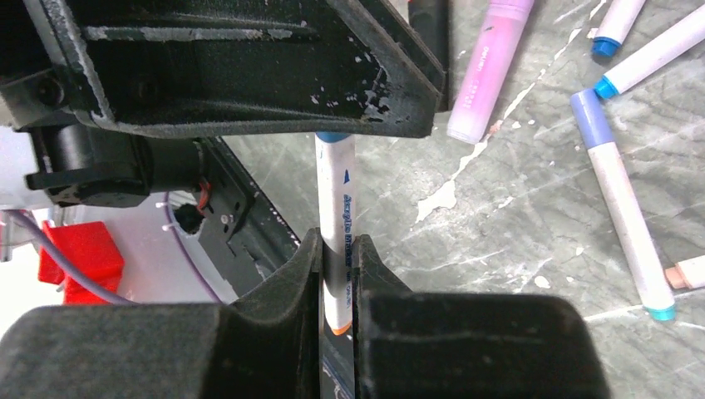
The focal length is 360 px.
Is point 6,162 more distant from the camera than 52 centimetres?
No.
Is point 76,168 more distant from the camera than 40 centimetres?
No.
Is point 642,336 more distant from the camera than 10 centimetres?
Yes.
